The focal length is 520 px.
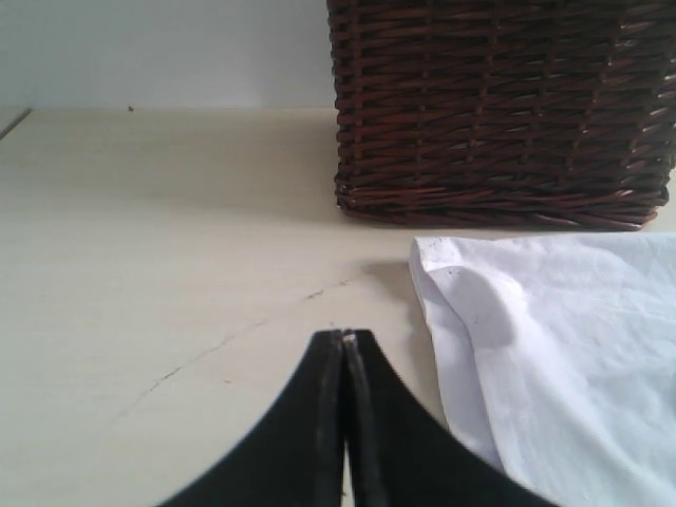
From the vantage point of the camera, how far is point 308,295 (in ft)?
1.247

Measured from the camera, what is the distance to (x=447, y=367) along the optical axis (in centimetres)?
32.2

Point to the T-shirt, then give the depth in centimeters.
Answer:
[548, 349], 32.7 centimeters

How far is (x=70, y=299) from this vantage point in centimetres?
37.8

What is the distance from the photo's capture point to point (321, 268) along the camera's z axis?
0.405 meters

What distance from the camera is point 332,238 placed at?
438 millimetres

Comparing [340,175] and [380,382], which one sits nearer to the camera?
[380,382]

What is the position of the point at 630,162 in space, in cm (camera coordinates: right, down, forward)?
(23.1, -5.3, 41.4)

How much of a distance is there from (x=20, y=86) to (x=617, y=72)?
0.645 meters

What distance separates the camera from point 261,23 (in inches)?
23.52

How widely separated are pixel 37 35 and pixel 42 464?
51.2 centimetres

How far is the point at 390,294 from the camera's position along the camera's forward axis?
14.98 inches

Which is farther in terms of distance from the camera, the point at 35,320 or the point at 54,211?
the point at 54,211

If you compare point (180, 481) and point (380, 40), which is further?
point (380, 40)

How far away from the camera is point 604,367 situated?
0.315 meters

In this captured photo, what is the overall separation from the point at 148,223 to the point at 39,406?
0.186 m

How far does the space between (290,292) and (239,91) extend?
35.3cm

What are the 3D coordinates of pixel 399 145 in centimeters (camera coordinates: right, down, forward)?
(5.0, -6.7, 41.2)
